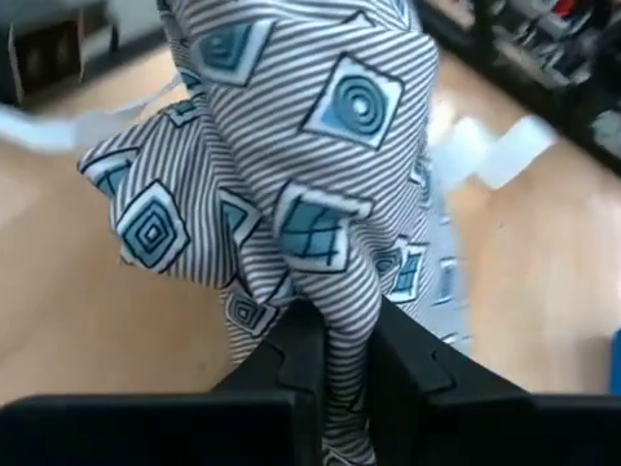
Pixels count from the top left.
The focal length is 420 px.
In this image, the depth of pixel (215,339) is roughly 20 centimetres.
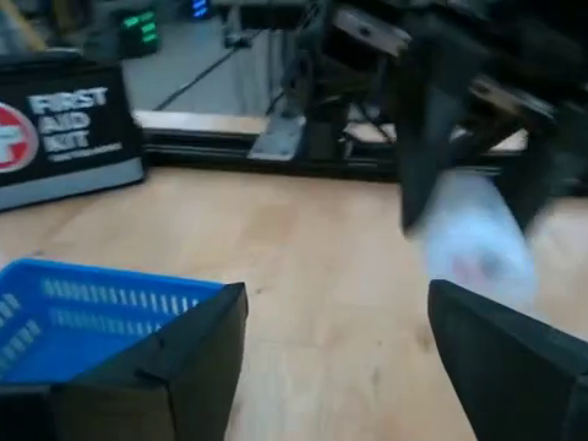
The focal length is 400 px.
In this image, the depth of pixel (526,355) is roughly 7 centimetres.
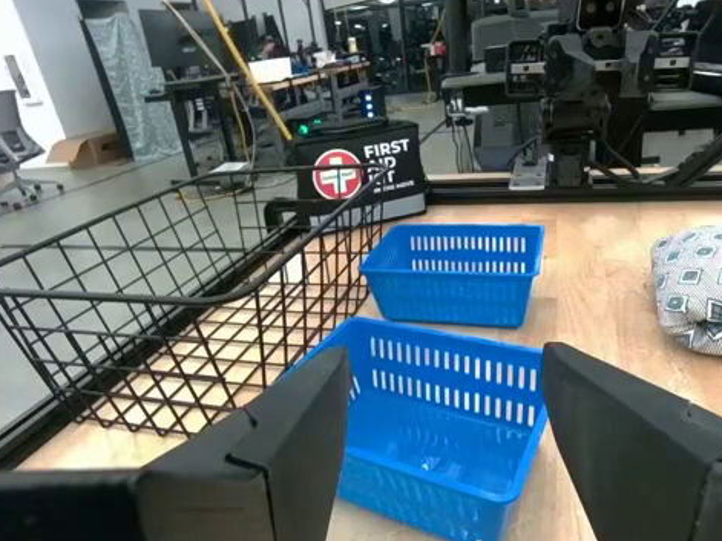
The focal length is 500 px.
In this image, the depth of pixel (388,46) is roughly 394 centimetres.
